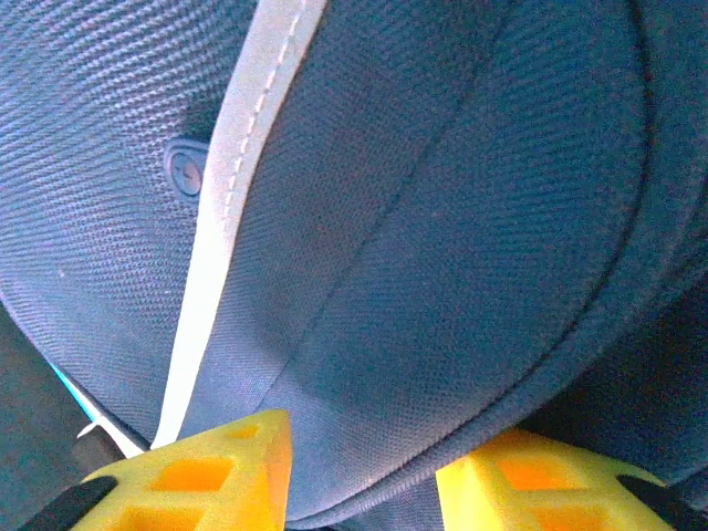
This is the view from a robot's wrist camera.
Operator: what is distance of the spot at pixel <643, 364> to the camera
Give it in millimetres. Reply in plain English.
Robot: From the lens, the spot at pixel <643, 364> is about 66 mm away.
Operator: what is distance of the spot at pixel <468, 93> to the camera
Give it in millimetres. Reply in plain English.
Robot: From the lens, the spot at pixel <468, 93> is about 59 mm away.
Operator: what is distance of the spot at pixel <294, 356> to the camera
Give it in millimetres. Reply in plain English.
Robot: From the lens, the spot at pixel <294, 356> is about 97 mm away.
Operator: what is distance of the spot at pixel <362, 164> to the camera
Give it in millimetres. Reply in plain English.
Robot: From the lens, the spot at pixel <362, 164> is about 71 mm away.
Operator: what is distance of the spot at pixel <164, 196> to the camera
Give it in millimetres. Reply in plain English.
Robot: From the lens, the spot at pixel <164, 196> is about 93 mm away.
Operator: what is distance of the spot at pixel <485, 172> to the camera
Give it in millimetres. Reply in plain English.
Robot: From the lens, the spot at pixel <485, 172> is about 62 mm away.
